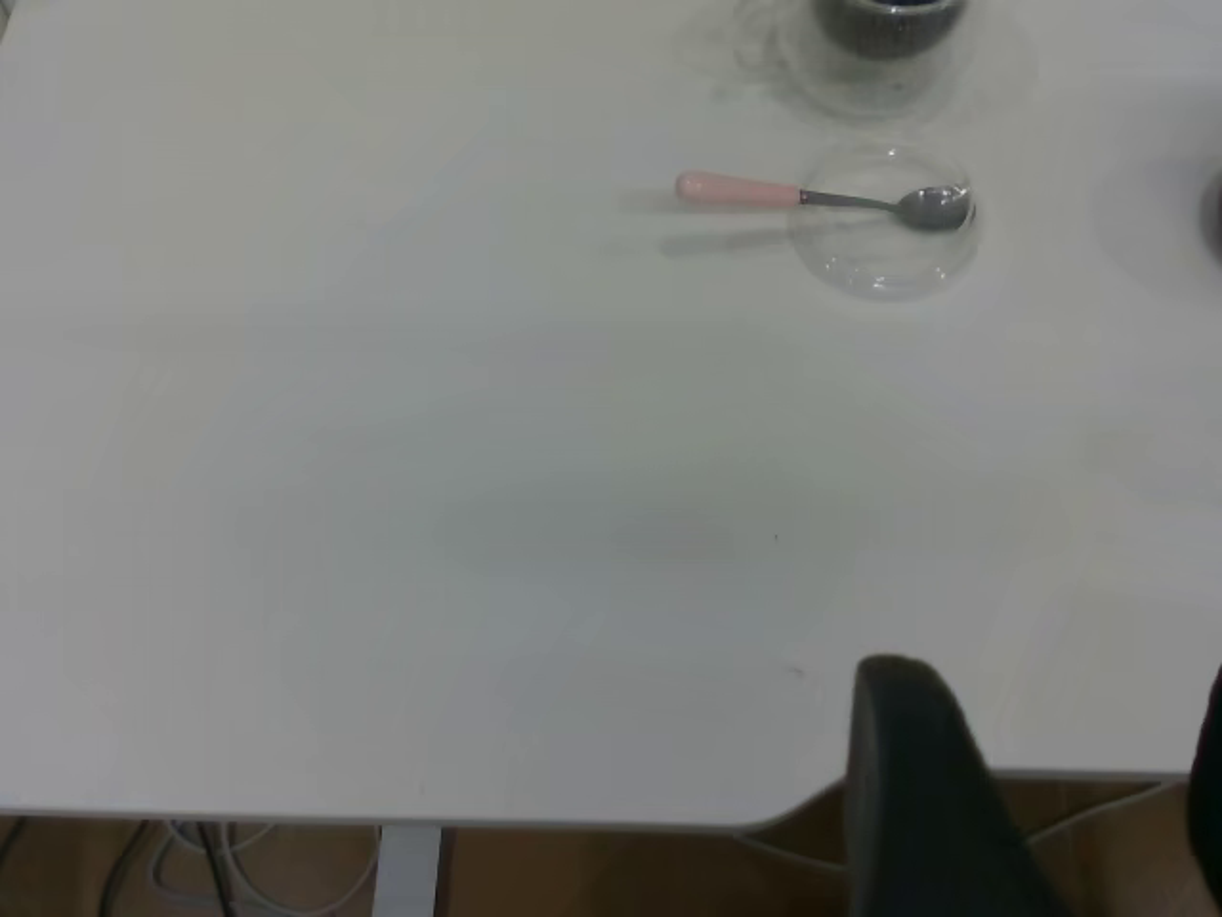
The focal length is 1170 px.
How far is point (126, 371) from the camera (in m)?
0.538
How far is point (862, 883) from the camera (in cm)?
8.2
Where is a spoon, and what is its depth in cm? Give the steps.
Position in the image: (930, 209)
Opposite edges: (676, 194), (971, 209)
Apparent size = sqrt((971 - 676)^2 + (209 - 194)^2) = 295 px
Actual size ≈ 14.0 cm
Distance from the camera = focal length * actual size / apparent size = 1170 * 14.0 / 295 = 55.5 cm
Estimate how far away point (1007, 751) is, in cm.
45.6
